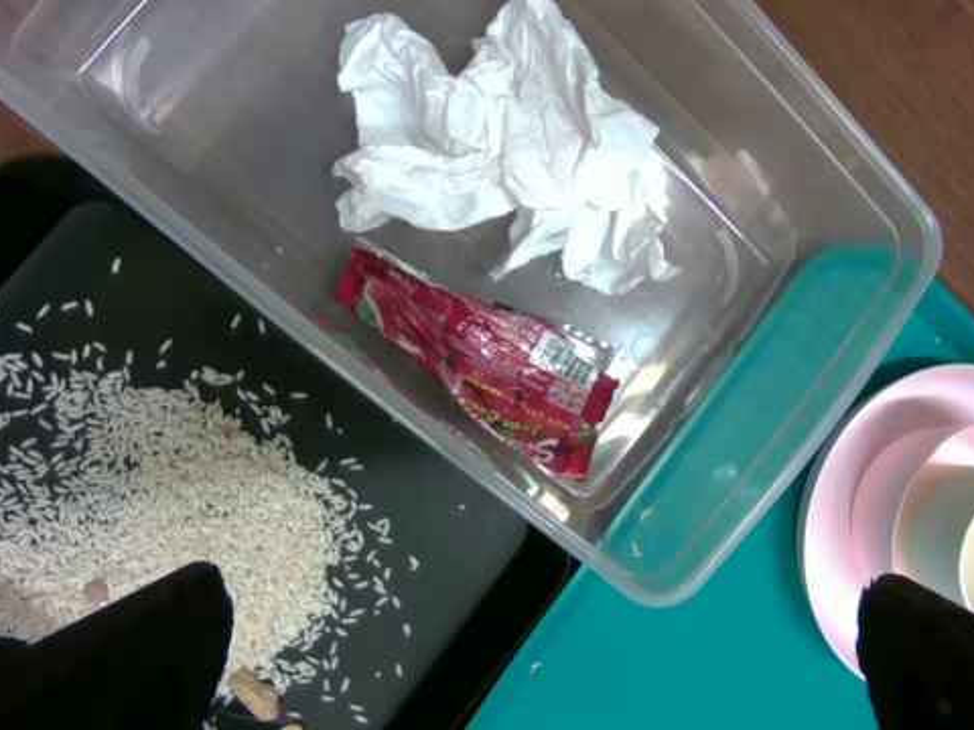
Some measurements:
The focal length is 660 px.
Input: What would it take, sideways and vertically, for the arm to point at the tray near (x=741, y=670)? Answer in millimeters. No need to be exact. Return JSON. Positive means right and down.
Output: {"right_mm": 106, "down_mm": 235}
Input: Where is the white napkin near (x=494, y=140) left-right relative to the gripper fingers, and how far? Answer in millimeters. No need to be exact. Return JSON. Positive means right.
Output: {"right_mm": -22}
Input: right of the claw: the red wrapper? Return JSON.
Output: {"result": false}
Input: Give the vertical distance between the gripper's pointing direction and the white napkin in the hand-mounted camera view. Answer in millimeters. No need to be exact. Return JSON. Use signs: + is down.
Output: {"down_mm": -38}
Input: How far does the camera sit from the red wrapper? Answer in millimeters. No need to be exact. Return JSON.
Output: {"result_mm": 306}
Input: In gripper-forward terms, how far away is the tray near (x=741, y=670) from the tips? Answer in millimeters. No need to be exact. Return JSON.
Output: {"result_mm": 179}
